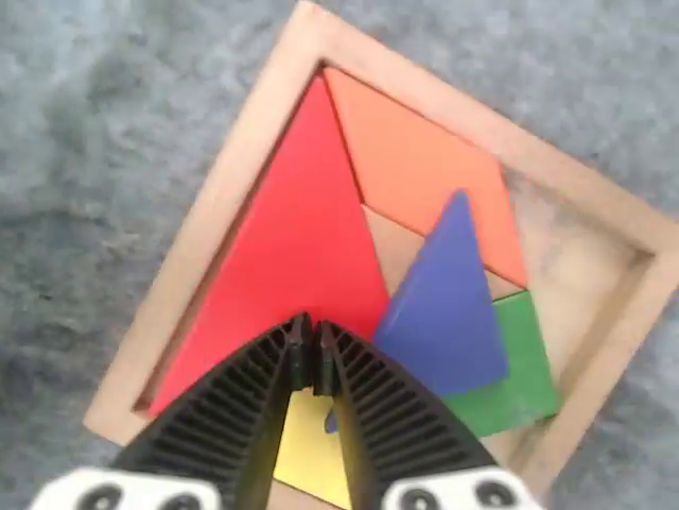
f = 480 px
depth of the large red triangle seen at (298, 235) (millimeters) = 125
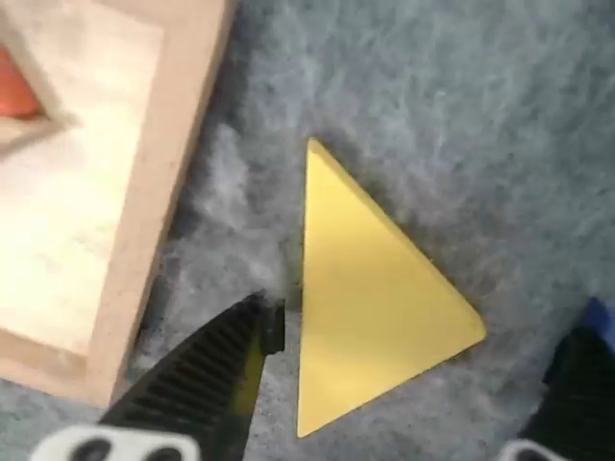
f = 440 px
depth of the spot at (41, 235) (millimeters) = 113
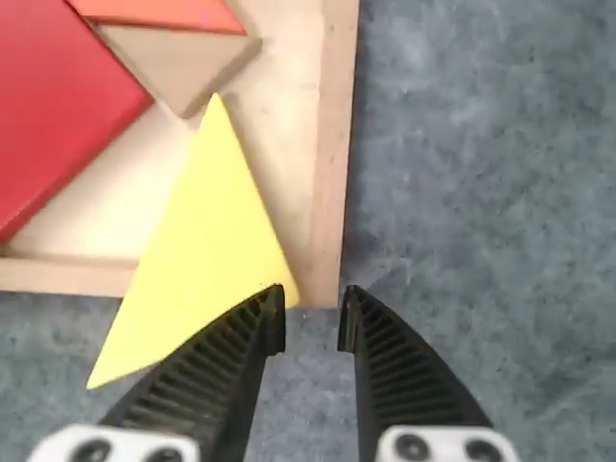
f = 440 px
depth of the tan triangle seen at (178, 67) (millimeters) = 137
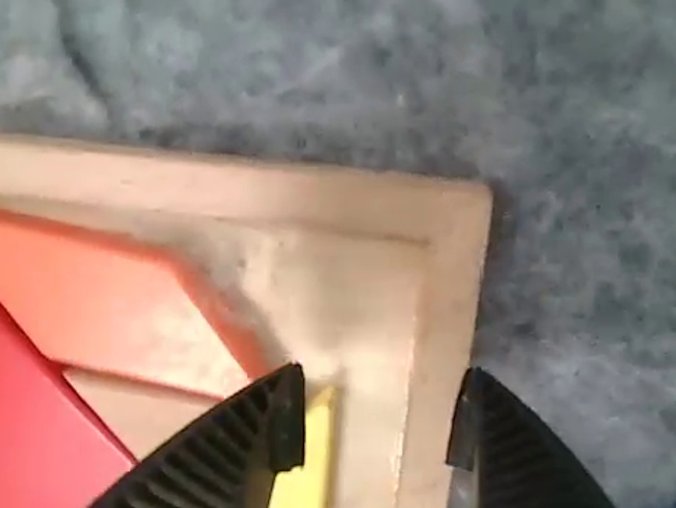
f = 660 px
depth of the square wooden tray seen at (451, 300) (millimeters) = 124
